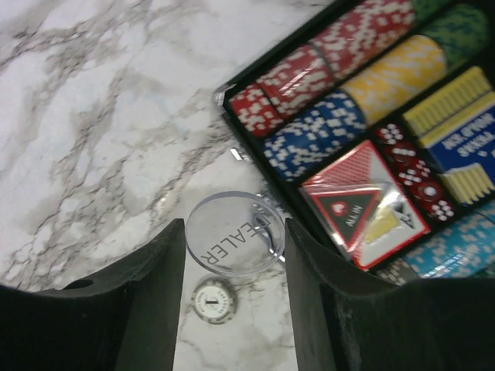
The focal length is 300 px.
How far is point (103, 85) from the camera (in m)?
0.282
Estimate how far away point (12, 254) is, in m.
0.307
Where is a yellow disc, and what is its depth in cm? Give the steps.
Location: (414, 65)
Edges: (357, 104), (439, 48)
Size in pixels = √((439 − 357)² + (104 − 48)²) = 99 px
Actual size ≈ 6.9 cm
Depth = focal length × actual size ÷ size in pixels = 300 × 6.9 ÷ 99 = 20.9 cm
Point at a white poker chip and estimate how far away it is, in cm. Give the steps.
Location: (213, 299)
Edges: (198, 286), (231, 319)
Size in pixels = √((231 − 198)² + (319 − 286)²) = 47 px
Actual size ≈ 4.6 cm
Depth = focal length × actual size ÷ size in pixels = 300 × 4.6 ÷ 47 = 29.4 cm
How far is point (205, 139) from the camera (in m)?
0.281
